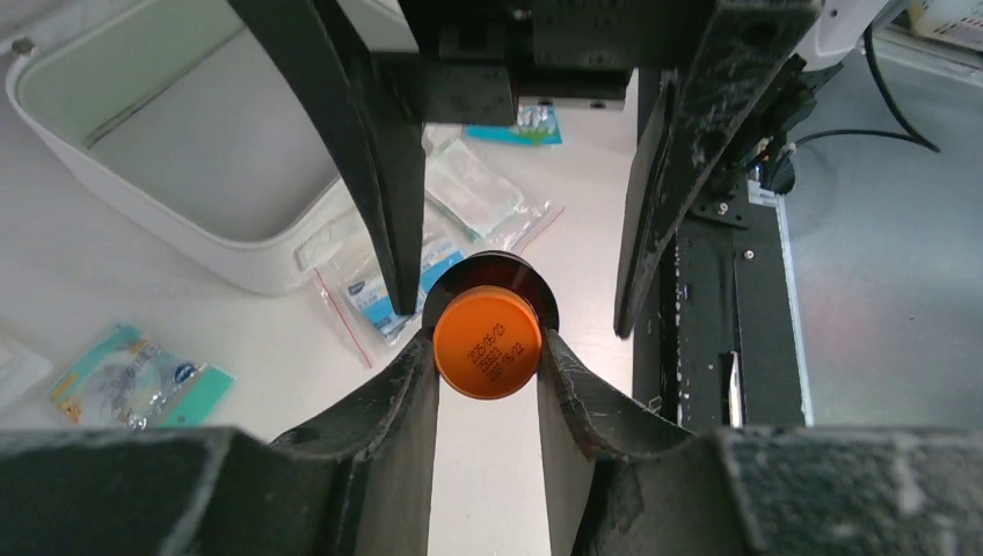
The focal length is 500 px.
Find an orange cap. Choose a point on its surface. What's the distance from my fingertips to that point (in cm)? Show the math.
Where the fingertips would meet: pixel (488, 340), depth ≈ 14.9 cm
Orange cap: pixel (486, 333), depth ≈ 13.0 cm
Forward = object depth - fingertip depth = 13.0 - 14.9 = -1.9 cm
Right of the fingertips ≈ 0.0 cm
Down from the fingertips ≈ -0.4 cm
Distance = √(forward² + right² + down²) = √((-1.9)² + 0.0² + (-0.4)²) = 1.9 cm
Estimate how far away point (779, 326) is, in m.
0.465
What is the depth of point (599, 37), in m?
0.132
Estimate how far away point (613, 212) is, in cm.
48.5
